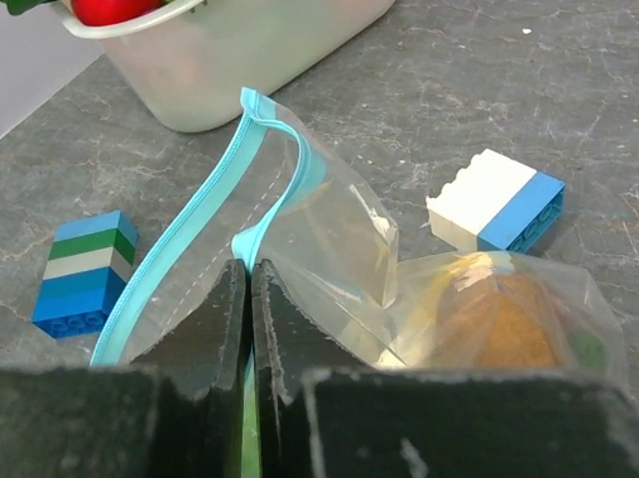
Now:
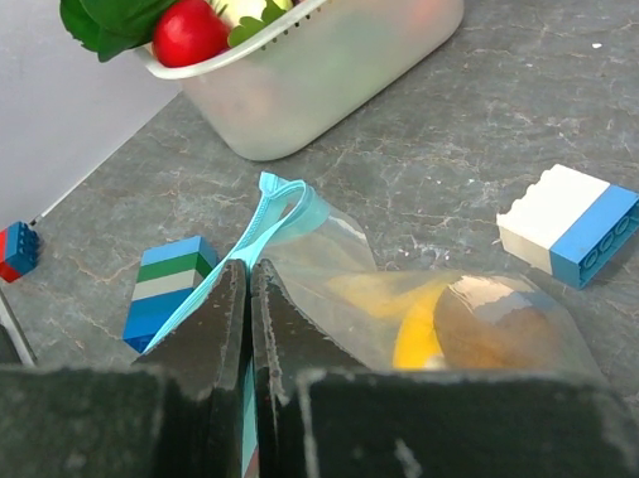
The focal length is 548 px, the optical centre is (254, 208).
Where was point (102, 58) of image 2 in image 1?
[14, 11]
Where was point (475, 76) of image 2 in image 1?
[409, 54]
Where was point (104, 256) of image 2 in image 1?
[14, 230]
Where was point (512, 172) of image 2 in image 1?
[442, 154]
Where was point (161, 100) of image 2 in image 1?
[80, 61]
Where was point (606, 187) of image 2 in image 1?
[533, 174]
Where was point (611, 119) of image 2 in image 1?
[538, 105]
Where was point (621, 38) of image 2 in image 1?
[550, 25]
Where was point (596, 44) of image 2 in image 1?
[526, 30]
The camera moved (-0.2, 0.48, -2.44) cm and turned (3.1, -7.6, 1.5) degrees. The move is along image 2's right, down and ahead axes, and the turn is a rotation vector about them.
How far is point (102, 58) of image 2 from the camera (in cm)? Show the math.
Same point in image 1: (14, 11)
Lens distortion: small
Without the rotation = (14, 11) rotated by (-3.1, 7.6, -1.5) degrees = (95, 57)
Parallax in x = 95 - 102 = -7 px, too small to triangulate
Depth by eye ~ 53.4 cm
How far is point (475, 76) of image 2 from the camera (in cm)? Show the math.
Same point in image 1: (409, 54)
Lens distortion: small
Without the rotation = (409, 54) rotated by (-3.1, 7.6, -1.5) degrees = (484, 74)
Parallax in x = 484 - 475 = 9 px, too small to triangulate
Depth by eye ~ 52.3 cm
